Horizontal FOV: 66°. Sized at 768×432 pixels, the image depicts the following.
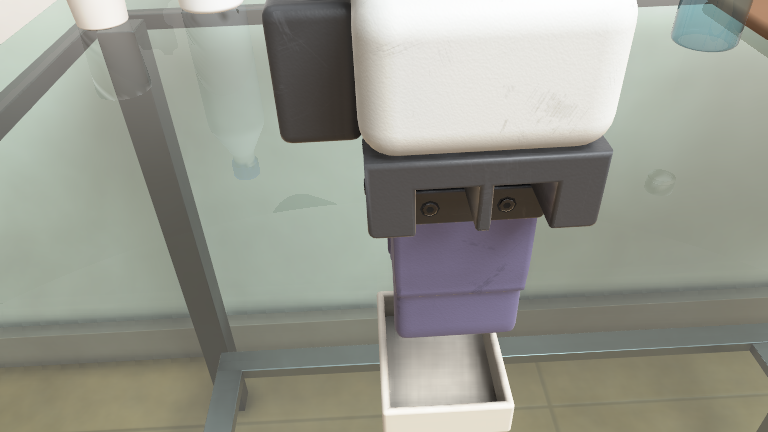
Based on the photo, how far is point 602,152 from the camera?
0.404 ft

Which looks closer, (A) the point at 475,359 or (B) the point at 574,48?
(B) the point at 574,48

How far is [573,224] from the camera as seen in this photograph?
134mm

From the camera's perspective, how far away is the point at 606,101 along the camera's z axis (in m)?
0.115

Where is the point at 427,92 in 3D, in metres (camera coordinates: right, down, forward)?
(0.008, -0.023, 0.111)

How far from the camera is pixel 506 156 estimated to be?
123 mm

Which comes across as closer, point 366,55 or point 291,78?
point 366,55

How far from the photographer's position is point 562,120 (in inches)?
4.59

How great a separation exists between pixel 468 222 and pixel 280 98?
0.058 metres

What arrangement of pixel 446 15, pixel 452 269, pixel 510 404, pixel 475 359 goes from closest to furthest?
pixel 446 15 → pixel 452 269 → pixel 510 404 → pixel 475 359

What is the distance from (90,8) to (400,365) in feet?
1.610

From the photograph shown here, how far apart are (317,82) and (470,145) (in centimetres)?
4.5

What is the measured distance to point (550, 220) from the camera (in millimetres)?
134

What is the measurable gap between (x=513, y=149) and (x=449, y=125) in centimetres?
1.7

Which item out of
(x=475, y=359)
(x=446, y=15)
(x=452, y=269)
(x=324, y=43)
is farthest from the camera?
(x=475, y=359)

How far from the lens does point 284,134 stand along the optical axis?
15.2 centimetres

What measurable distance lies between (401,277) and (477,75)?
74 mm

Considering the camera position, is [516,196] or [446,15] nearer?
[446,15]

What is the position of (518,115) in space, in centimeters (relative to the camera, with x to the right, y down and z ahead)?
(2.6, -2.0, 11.5)

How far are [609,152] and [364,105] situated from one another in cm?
5.2

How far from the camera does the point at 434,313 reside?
7.14 inches

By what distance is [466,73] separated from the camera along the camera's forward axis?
109 mm

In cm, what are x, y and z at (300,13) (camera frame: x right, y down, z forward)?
(-1.9, -4.6, 13.3)
